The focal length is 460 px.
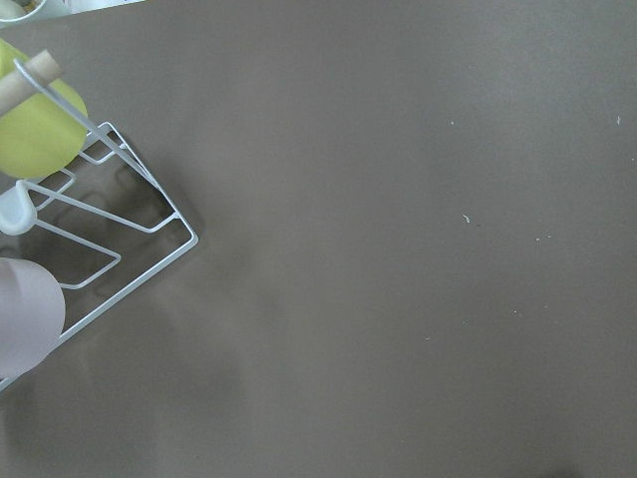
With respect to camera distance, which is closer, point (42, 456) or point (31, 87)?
point (31, 87)

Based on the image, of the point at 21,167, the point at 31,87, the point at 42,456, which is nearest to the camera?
the point at 31,87

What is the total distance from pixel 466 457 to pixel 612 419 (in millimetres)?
118

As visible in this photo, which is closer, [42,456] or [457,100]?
[42,456]

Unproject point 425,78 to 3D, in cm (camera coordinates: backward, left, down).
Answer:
(-41.7, -9.6, -14.4)

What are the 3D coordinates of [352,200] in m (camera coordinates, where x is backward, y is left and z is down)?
(-0.394, -0.029, -0.033)

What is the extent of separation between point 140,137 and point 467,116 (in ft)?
0.945

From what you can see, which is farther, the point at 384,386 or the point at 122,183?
the point at 122,183

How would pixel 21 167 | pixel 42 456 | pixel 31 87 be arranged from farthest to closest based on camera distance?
pixel 42 456 → pixel 21 167 → pixel 31 87

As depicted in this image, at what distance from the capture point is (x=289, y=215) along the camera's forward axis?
1.285 ft

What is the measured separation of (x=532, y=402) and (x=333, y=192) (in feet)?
0.752

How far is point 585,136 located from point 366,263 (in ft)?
0.732

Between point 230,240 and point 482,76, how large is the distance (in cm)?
26.7

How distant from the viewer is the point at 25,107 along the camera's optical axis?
0.884 feet

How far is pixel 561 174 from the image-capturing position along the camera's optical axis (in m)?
0.396

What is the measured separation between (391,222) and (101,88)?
28.6 centimetres

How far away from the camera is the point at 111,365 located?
368 millimetres

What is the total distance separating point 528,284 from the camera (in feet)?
1.236

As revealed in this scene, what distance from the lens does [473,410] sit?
0.357m

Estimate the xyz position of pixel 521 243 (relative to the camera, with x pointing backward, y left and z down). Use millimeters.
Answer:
(-384, -168, 4)

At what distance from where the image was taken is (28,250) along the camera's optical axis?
0.388 m

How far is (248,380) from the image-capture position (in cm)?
36.4

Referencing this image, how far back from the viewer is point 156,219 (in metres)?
0.391
